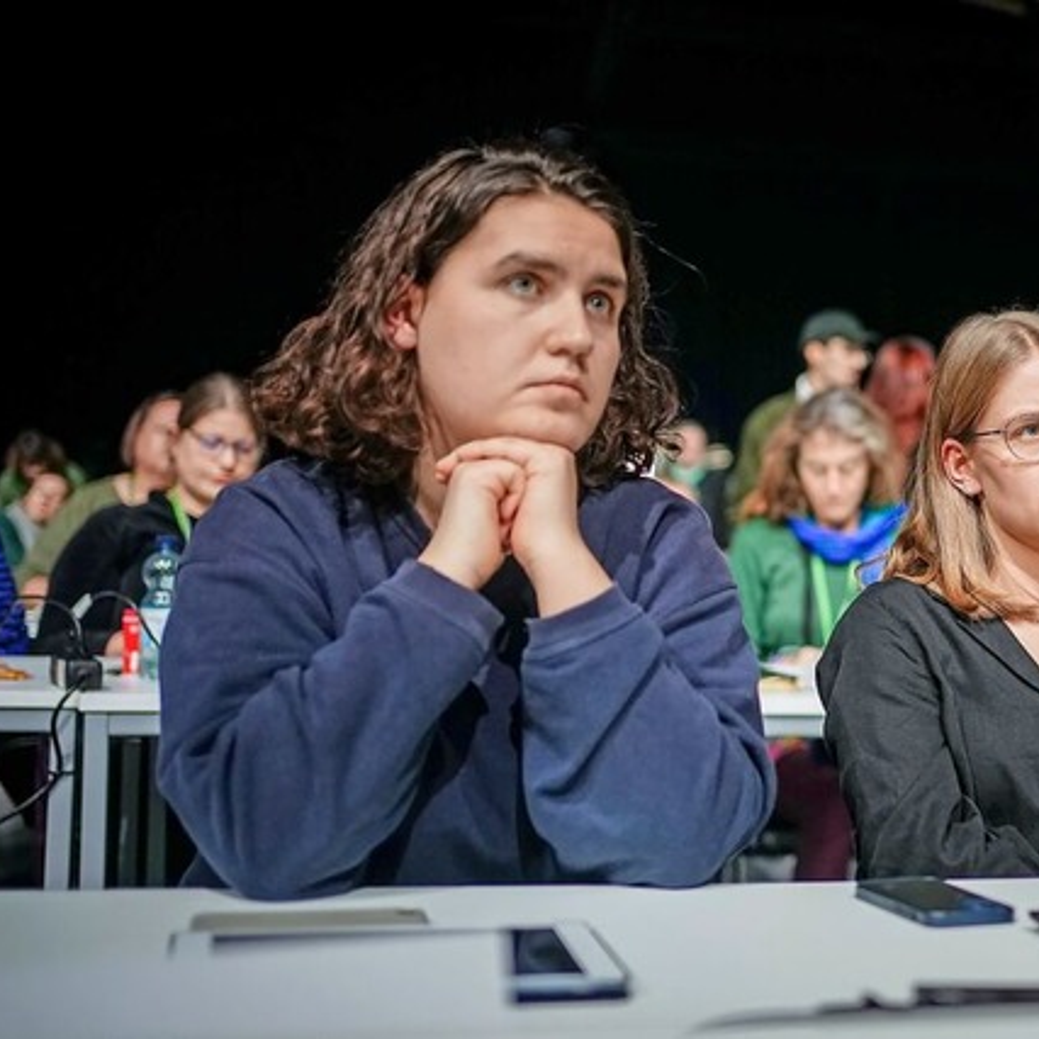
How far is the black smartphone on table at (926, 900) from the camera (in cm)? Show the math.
Opposite edges: (871, 904), (1008, 904)
Actual size ~ 10.8 cm
Apparent size = 1008 - 871 = 137 px
Focal length ~ 1600 px
Distance = focal length * actual size / apparent size = 1600 * 10.8 / 137 = 126.1 cm
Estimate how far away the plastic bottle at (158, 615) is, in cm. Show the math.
Opposite edges: (170, 535), (142, 677)
Actual size ~ 31.9 cm
Apparent size = sqrt((170 - 142)**2 + (677 - 535)**2) = 145 px
Distance = focal length * actual size / apparent size = 1600 * 31.9 / 145 = 352.0 cm
